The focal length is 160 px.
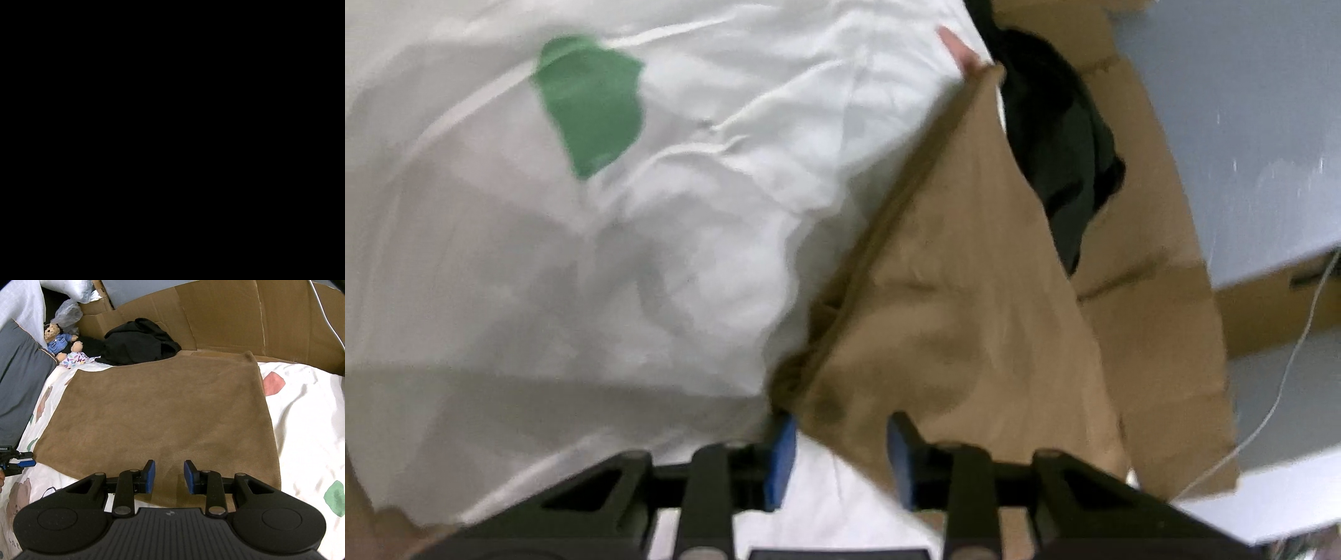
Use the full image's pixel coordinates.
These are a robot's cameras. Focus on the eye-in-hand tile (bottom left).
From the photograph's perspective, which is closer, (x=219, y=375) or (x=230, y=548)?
(x=230, y=548)

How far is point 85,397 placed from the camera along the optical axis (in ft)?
1.360

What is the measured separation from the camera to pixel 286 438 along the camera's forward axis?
176 mm

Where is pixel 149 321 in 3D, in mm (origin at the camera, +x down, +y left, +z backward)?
(-340, 72, -438)

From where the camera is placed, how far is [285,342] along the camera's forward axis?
0.267 metres

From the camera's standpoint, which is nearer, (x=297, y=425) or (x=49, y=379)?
(x=297, y=425)

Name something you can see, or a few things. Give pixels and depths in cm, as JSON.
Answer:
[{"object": "brown garment", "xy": [160, 414], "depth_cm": 28.0}, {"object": "cardboard", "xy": [226, 316], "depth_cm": 31.3}]

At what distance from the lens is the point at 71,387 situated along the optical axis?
17.21 inches

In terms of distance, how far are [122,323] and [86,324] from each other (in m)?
0.237

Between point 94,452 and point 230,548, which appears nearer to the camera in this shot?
point 230,548

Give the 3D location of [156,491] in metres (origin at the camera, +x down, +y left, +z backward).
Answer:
(0.084, 0.019, -0.192)

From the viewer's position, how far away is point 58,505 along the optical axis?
51 mm

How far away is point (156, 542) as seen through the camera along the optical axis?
4.2 centimetres

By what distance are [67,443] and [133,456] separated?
199 millimetres

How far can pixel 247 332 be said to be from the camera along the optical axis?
0.314 m

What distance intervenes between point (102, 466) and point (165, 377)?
22.4 cm

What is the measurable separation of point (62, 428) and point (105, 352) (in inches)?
12.52

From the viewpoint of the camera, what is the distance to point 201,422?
238 mm
